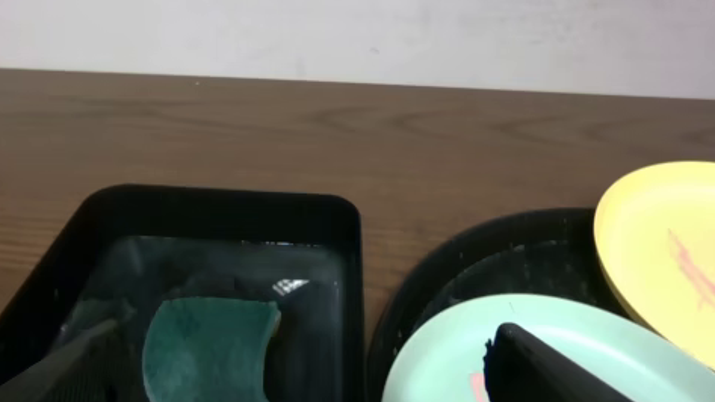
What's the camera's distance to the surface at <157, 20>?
54.3 centimeters

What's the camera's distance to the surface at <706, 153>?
51.4 centimeters

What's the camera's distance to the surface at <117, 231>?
34.2 centimeters

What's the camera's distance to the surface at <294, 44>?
56.4 centimeters

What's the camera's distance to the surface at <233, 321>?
26.0 centimeters

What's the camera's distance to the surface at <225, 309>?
26.5 centimeters

